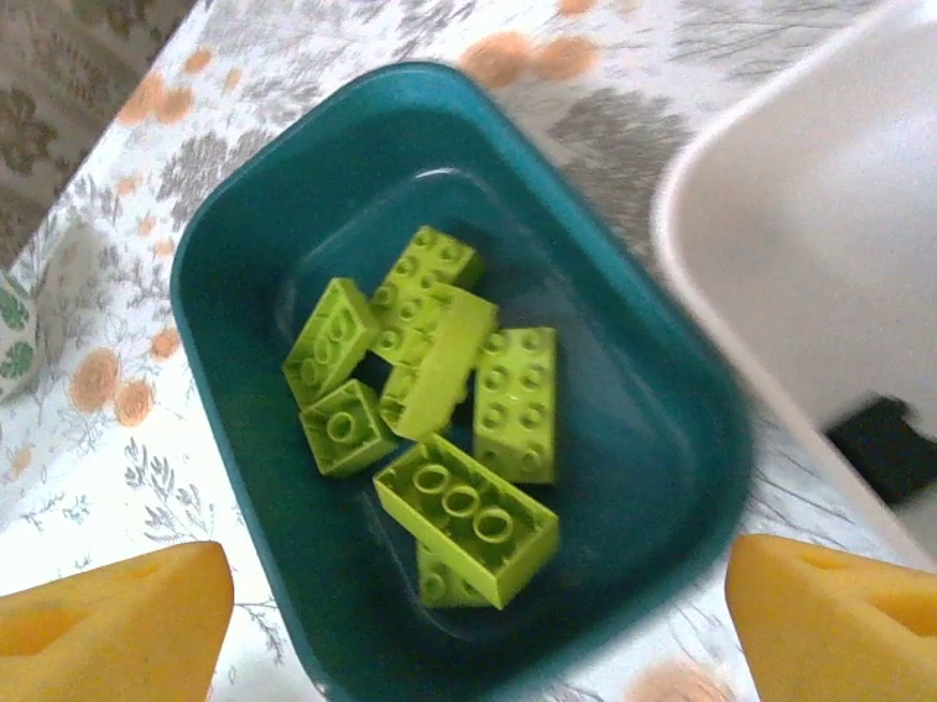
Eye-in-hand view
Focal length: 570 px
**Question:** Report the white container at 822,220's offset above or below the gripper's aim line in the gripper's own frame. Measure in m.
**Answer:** The up/down offset of the white container at 822,220 from the tool axis, in the tool frame, is 0.022 m up.

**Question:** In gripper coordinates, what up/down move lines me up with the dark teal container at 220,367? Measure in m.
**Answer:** The up/down move of the end effector in its own frame that lines it up with the dark teal container at 220,367 is 0.038 m down.

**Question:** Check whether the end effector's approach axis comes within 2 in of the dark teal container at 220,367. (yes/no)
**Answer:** No.

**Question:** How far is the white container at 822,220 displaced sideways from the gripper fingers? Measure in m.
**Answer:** Measured sideways from the fingers, the position of the white container at 822,220 is 0.143 m right.

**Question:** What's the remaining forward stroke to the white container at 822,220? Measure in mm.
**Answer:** Ignoring sideways offset, the white container at 822,220 is ahead of the fingertips along the gripper's pointing direction by 162 mm.

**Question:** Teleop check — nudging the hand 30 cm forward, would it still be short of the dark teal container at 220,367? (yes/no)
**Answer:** No.

